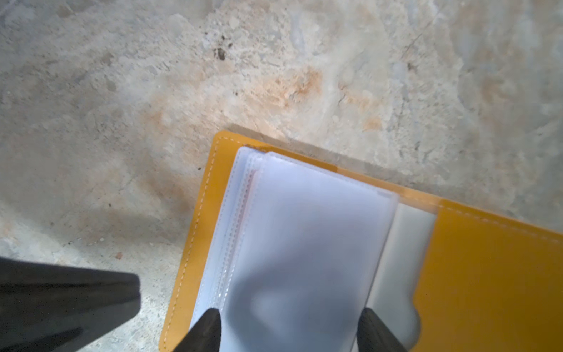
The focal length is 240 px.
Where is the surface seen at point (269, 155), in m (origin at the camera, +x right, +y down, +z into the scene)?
(-0.005, -0.008, 0.106)

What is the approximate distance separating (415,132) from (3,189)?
0.711ft

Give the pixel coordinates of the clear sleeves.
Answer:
(306, 237)

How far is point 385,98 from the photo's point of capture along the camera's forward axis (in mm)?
110

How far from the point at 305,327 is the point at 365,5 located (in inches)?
5.36

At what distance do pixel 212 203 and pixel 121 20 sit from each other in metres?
0.100

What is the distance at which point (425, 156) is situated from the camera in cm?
10.7

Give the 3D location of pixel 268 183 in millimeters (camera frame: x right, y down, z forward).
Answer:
(-6, 4, 104)

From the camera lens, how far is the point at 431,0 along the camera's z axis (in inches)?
4.28

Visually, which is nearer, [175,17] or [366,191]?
[366,191]

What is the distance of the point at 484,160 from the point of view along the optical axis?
10.4 cm

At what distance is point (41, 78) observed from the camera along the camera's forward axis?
133mm

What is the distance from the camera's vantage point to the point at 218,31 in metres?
0.121

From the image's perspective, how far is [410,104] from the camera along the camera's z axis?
0.356ft

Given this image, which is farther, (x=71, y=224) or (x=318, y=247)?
(x=71, y=224)

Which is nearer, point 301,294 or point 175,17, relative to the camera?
point 301,294

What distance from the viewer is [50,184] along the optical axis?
13.1 cm

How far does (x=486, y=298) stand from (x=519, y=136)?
2.63 inches
